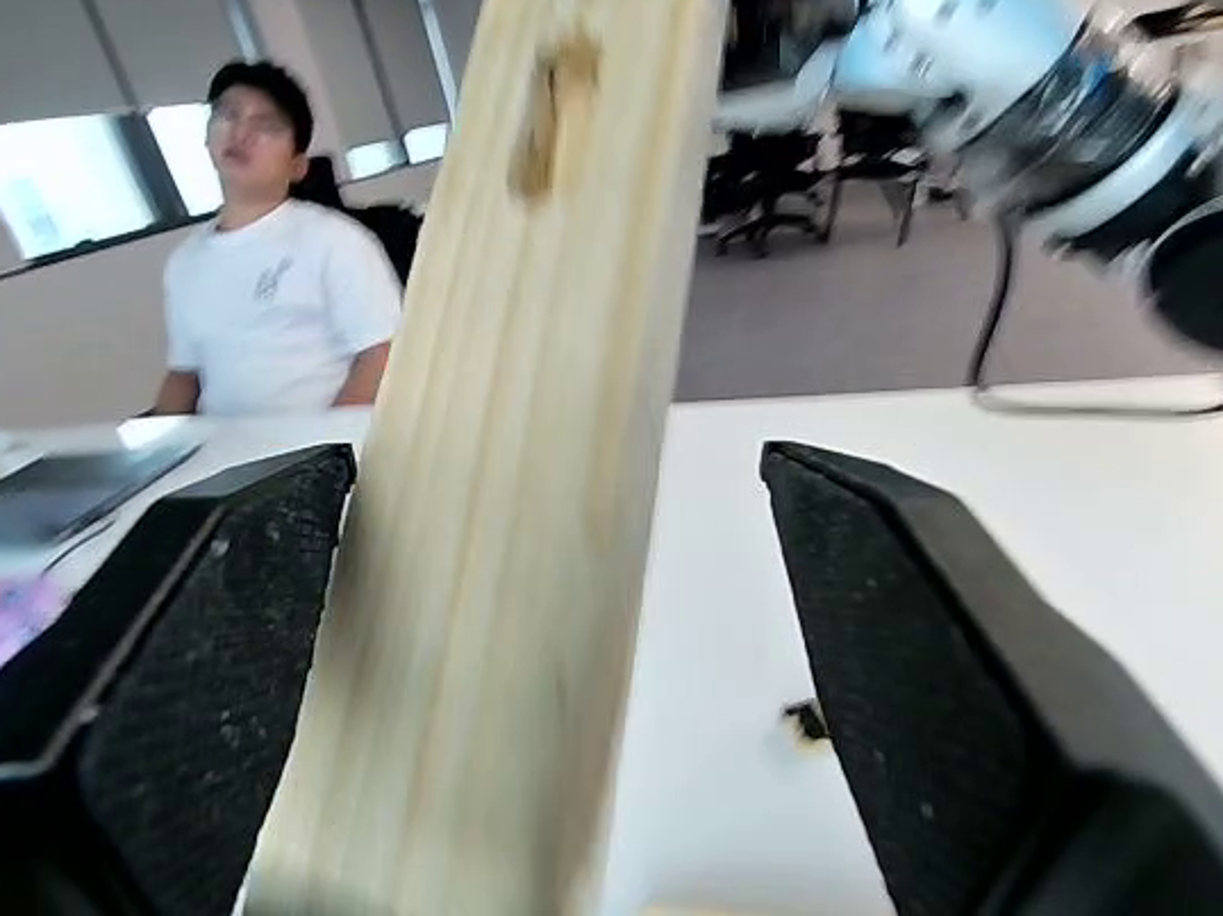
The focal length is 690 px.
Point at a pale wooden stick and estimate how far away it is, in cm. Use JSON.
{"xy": [448, 778], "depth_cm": 8.2}
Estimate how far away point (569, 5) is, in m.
0.121
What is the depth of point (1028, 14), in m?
0.211
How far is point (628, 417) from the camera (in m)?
0.094
